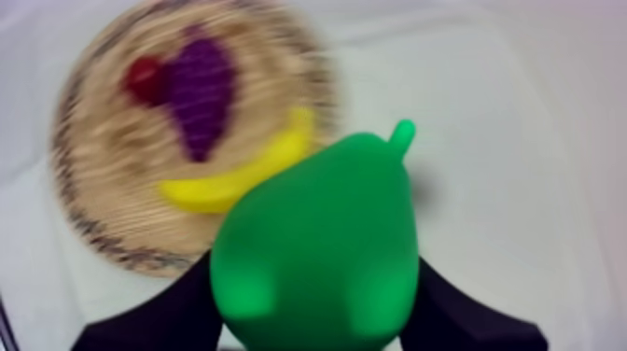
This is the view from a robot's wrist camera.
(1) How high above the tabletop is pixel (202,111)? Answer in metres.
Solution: 0.039 m
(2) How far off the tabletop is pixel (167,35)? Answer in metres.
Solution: 0.000 m
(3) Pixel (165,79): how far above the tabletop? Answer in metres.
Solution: 0.031 m
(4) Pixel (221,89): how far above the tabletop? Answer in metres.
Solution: 0.041 m
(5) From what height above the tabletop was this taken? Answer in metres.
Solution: 0.323 m
